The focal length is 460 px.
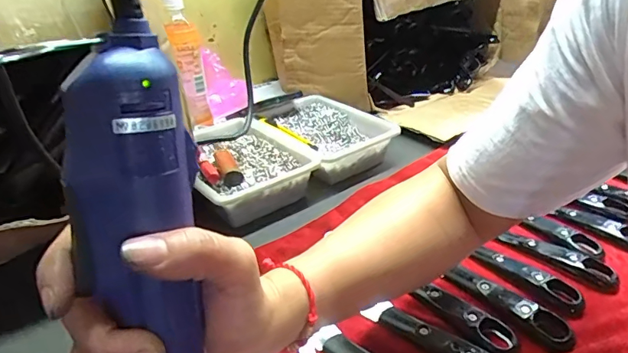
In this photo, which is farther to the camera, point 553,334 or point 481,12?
point 481,12

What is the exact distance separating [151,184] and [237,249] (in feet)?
0.154

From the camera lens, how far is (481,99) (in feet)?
2.799

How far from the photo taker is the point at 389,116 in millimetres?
797

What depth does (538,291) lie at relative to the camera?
0.421 meters

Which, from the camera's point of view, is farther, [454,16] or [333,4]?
[454,16]

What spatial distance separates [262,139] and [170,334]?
456 mm

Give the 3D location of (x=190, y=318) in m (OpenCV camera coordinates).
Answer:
(-0.056, 0.065, 0.216)

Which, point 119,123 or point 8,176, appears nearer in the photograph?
point 119,123

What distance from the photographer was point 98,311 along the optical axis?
0.199 m

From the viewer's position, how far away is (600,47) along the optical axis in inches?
9.35

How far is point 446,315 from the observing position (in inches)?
15.62

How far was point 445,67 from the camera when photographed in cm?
94.8

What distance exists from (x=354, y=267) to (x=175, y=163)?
144 mm

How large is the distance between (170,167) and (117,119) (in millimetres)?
28

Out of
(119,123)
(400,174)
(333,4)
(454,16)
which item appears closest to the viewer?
(119,123)

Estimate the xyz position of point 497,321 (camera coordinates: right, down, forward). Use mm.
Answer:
(157, 124, 390)

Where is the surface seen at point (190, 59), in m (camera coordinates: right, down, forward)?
(-0.193, -0.184, 0.740)

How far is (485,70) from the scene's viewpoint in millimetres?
963

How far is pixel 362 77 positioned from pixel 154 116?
590 mm

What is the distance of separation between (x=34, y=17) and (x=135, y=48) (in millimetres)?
314

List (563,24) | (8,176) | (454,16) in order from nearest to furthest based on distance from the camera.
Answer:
(563,24) < (8,176) < (454,16)

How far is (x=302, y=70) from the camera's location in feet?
2.537
